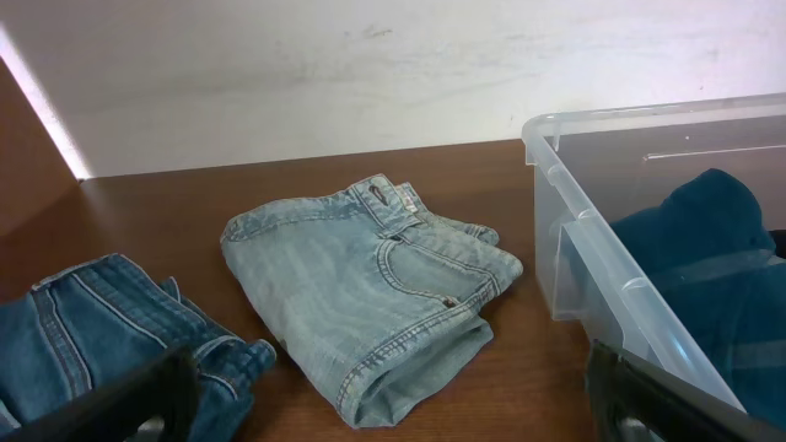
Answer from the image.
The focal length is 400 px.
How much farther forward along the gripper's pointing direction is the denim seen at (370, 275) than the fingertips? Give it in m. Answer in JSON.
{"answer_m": 0.21}
